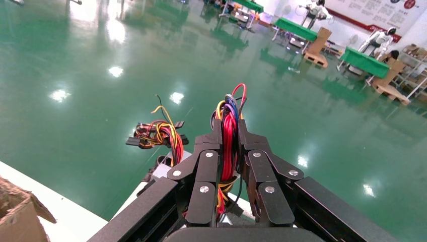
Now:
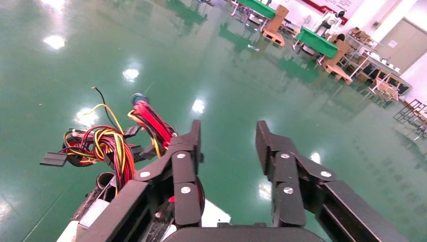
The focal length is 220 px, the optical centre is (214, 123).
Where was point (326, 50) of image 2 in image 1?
[375, 70]
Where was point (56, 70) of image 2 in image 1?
[118, 93]
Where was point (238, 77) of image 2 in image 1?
[278, 98]
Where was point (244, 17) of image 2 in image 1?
[285, 41]
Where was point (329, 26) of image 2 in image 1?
[378, 45]
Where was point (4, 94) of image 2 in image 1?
[81, 112]
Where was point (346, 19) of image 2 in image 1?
[399, 37]
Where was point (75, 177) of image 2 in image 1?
[128, 182]
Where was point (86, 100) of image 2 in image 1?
[140, 118]
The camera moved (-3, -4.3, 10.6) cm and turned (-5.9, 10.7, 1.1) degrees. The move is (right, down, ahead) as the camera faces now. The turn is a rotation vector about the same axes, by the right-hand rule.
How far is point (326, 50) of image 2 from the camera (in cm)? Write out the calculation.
In image 1: (375, 70)
Lens distortion: small
Without the rotation = (375, 70) rotated by (5.9, -10.7, -1.1) degrees = (321, 50)
Shift in x = 321 - 326 = -5 px, too small to triangulate
Depth ≈ 573.0 cm
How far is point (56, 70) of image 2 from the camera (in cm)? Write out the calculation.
In image 1: (118, 93)
Lens distortion: small
Without the rotation = (118, 93) rotated by (5.9, -10.7, -1.1) degrees = (60, 67)
Shift in x = 60 - 56 = 4 px, too small to triangulate
Depth ≈ 162.2 cm
